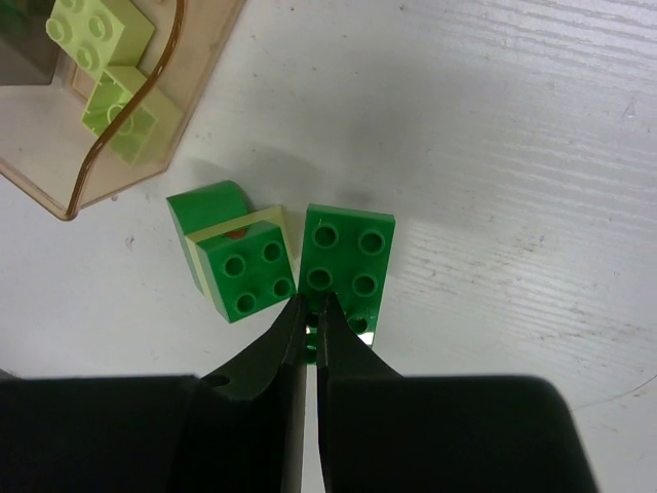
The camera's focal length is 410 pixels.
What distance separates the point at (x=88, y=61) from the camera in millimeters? 176 mm.
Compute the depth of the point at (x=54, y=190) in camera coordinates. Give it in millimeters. 247 mm.
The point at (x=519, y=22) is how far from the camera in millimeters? 140 mm.
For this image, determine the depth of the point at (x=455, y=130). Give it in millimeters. 161 mm.
